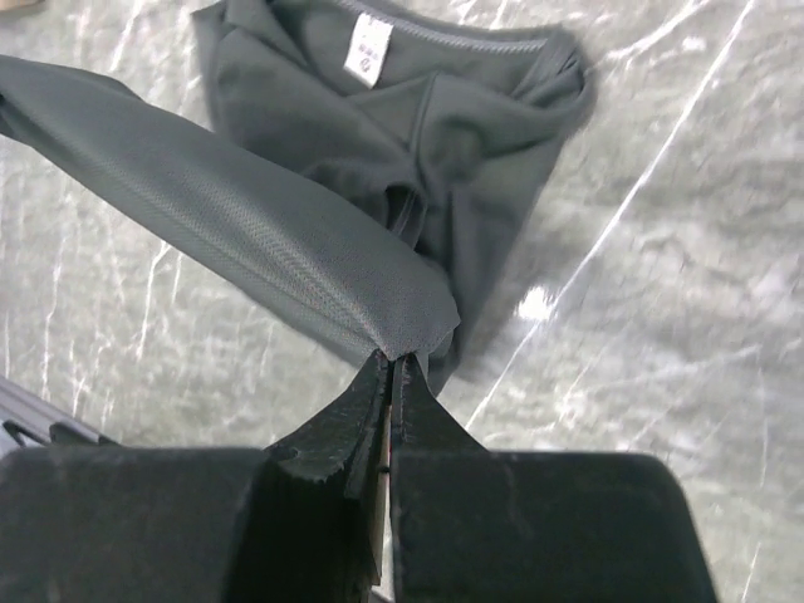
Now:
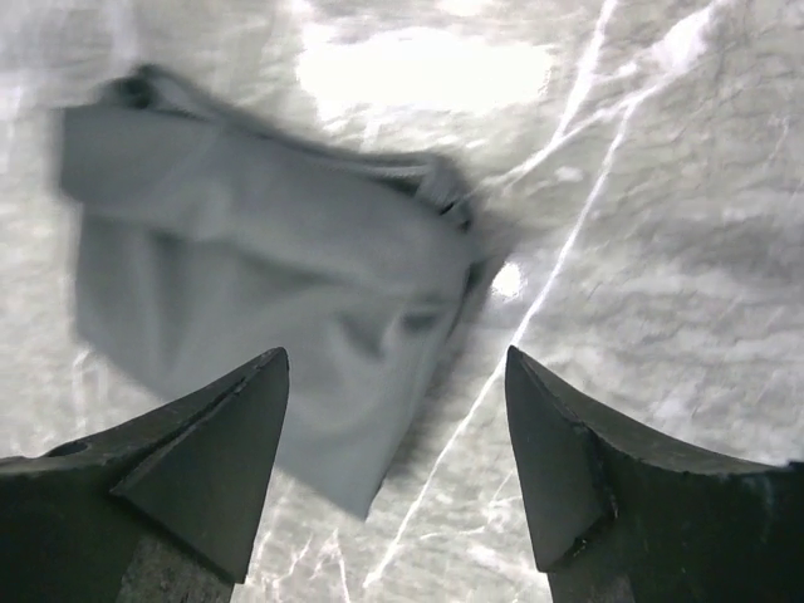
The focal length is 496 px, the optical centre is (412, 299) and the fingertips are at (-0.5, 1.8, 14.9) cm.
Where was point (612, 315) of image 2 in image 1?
[720, 186]
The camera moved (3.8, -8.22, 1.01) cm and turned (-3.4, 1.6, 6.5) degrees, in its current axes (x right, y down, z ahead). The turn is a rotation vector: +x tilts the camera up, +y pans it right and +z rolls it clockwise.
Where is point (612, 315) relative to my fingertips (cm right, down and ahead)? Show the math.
In image 1: (720, 186)
Lens distortion: small
Corrected for the turn = (720, 186) rotated by (3.4, -1.6, -6.5) degrees = (690, 123)
Shift in y = 123 - 315 = -192 px
Pixels from centre = 123 - 299 = -176 px
Depth = (focal length × move down - pixels from centre × move ahead) / shift = (496 × (-8.22) - (-176) × 1.01) / (-192) = (-4077.12 - (-177.76)) / (-192) = -3899.36 / (-192) = 20.3 cm
Right of the camera = (x - centre x) × depth / focal length = (612 - 412) × 20.3 / 496 = 8.2 cm
Down from the camera = (y - centre y) × depth / focal length = (315 - 299) × 20.3 / 496 = 0.7 cm
From the fingertips = (right, down, depth) - fingertips = (8.2, 0.7, 20.3) - (-0.5, 1.8, 14.9) = (8.7, -1.1, 5.4) cm
If I closed now, would that point be between the fingertips? no
